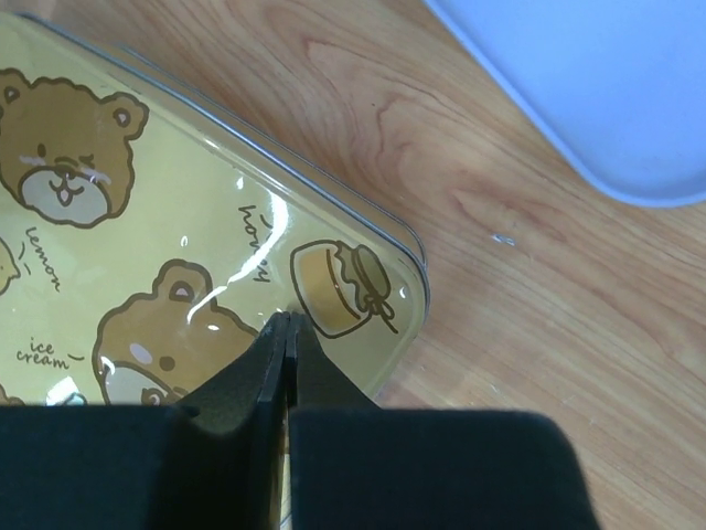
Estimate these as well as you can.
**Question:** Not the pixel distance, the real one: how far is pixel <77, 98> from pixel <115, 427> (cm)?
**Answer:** approximately 15.0 centimetres

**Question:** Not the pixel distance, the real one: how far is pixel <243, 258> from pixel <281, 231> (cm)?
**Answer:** approximately 1.6 centimetres

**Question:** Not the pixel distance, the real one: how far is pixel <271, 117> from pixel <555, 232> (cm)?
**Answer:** approximately 12.4 centimetres

